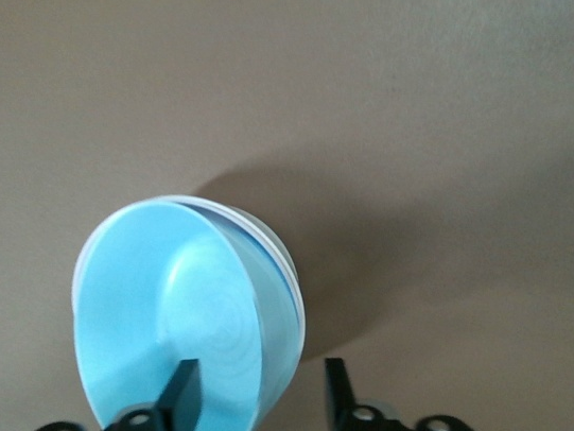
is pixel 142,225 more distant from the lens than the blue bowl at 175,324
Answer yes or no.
no

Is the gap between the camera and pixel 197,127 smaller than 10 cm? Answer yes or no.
no

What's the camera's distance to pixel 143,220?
around 19.2 cm

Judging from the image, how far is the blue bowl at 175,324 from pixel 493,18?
around 22.5 cm

